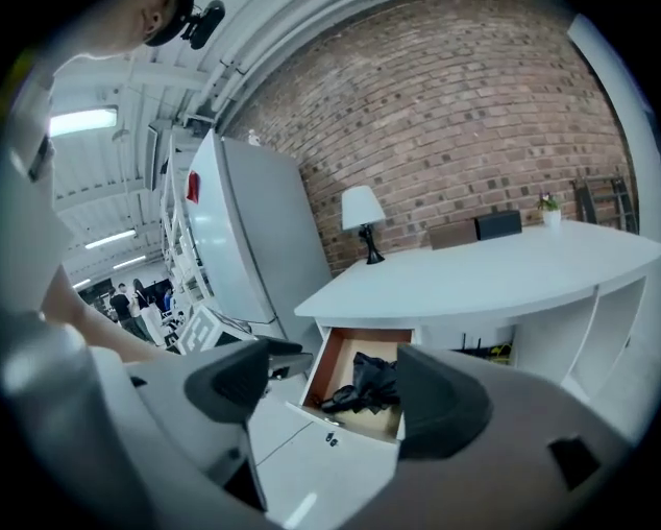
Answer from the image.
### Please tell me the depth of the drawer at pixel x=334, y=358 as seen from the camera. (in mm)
approx. 523 mm

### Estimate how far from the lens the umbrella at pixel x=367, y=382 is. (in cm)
approx. 35 cm

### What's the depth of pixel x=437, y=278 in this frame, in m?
approx. 0.40 m

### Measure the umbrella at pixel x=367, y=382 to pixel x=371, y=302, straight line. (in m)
approx. 0.21 m

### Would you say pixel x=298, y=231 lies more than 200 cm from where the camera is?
no

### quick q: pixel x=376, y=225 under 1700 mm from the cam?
yes

